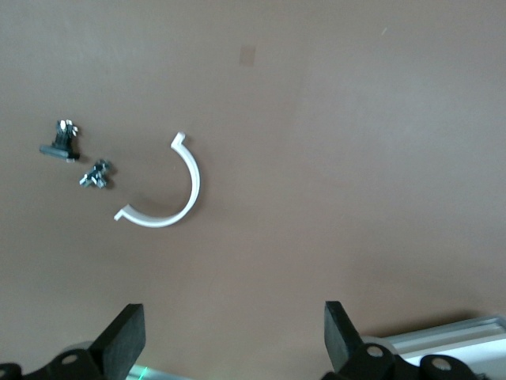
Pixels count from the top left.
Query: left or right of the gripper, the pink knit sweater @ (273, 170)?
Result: I'd need a view that shows the pink knit sweater, and this one doesn't.
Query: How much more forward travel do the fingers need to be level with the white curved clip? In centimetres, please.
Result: 36.9 cm
